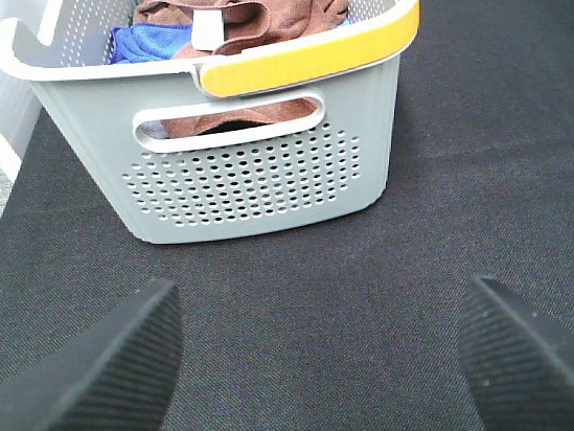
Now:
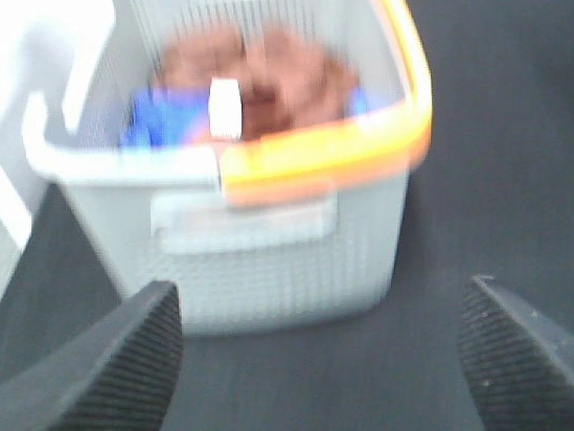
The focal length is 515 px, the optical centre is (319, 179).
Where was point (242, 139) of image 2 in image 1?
[225, 50]
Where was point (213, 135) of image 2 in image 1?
[195, 47]
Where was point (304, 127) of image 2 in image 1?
[289, 39]
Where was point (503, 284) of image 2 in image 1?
[500, 183]
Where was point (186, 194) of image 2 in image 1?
[165, 91]
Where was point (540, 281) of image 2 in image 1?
[537, 179]
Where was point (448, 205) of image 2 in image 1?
[442, 112]
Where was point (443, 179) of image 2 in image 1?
[438, 87]
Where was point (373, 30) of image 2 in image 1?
out of view
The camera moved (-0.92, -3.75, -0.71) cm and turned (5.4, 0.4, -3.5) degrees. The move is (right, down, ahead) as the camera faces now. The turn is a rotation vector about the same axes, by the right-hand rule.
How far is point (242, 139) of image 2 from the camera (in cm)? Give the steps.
Same point in image 1: (225, 50)
Lens distortion: small
Without the rotation = (225, 50) rotated by (-5.4, -0.4, 3.5) degrees = (230, 95)
Disparity in y = 95 - 139 = -44 px
Pixels from centre = 95 - 179 = -84 px
Depth = (focal length * move down - pixels from centre * move ahead) / disparity = (515 * (-3.75) - (-84) * (-0.71)) / (-44) = (-1931.25 - 59.64) / (-44) = -1990.89 / (-44) = 45.2 cm
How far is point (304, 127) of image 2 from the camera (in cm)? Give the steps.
Same point in image 1: (289, 39)
Lens distortion: small
Without the rotation = (289, 39) rotated by (-5.4, -0.4, 3.5) degrees = (293, 88)
Disparity in y = 88 - 127 = -39 px
Pixels from centre = 88 - 179 = -91 px
Depth = (focal length * move down - pixels from centre * move ahead) / disparity = (515 * (-3.75) - (-91) * (-0.71)) / (-39) = (-1931.25 - 64.61) / (-39) = -1995.86 / (-39) = 51.2 cm
